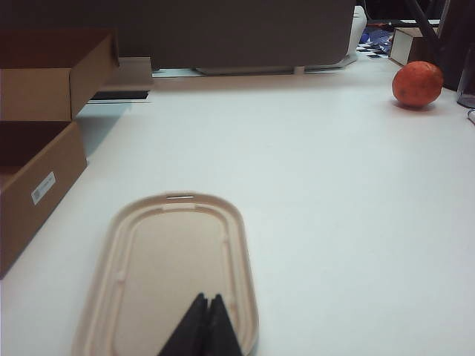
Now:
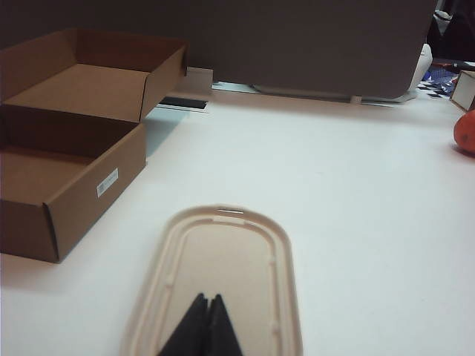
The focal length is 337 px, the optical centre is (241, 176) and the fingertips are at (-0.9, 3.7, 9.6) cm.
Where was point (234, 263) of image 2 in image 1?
[188, 248]
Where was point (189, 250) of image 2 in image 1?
[140, 243]
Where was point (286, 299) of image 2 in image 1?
[241, 273]
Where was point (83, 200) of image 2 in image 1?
[17, 210]
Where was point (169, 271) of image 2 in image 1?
[120, 267]
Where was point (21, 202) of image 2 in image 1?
out of view
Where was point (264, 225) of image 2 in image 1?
[216, 205]
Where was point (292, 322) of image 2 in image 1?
[248, 294]
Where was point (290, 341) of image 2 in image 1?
[247, 312]
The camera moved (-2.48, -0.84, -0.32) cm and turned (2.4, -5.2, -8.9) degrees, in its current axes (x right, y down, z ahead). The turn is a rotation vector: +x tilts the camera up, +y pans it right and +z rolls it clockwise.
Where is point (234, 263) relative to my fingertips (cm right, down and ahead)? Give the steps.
Match in image 1: (188, 248)
Lens distortion: small
Corrected for the turn = (188, 248) rotated by (-2.4, 5.2, 8.9) degrees = (207, 255)
Parallax in x = 207 - 234 = -27 px
Pixels from centre = 207 - 241 = -34 px
Depth = (focal length × move right - pixels from centre × move ahead) / parallax = (337 × (-2.48) - (-34) × (-0.32)) / (-27) = (-835.76 - 10.88) / (-27) = -846.64 / (-27) = 31.4 cm
Right of the camera = (x - centre x) × depth / focal length = (234 - 241) × 31.4 / 337 = -0.7 cm
Down from the camera = (y - centre y) × depth / focal length = (263 - 176) × 31.4 / 337 = 8.1 cm
From the fingertips = (right, down, depth) - fingertips = (-0.7, 8.1, 31.4) - (-0.9, 3.7, 9.6) = (0.2, 4.4, 21.8) cm
Between the fingers? no
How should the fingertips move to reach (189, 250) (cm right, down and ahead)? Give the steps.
Match in image 1: (140, 243)
Lens distortion: small
Corrected for the turn = (140, 243) rotated by (-2.4, 5.2, 8.9) degrees = (162, 242)
Parallax in x = 162 - 189 = -27 px
Pixels from centre = 162 - 241 = -79 px
Depth = (focal length × move right - pixels from centre × move ahead) / parallax = (337 × (-2.48) - (-79) × (-0.32)) / (-27) = (-835.76 - 25.28) / (-27) = -861.04 / (-27) = 31.9 cm
Right of the camera = (x - centre x) × depth / focal length = (189 - 241) × 31.9 / 337 = -4.9 cm
Down from the camera = (y - centre y) × depth / focal length = (250 - 176) × 31.9 / 337 = 7.0 cm
From the fingertips = (right, down, depth) - fingertips = (-4.9, 7.0, 31.9) - (-0.9, 3.7, 9.6) = (-4.0, 3.3, 22.3) cm
Between the fingers? no
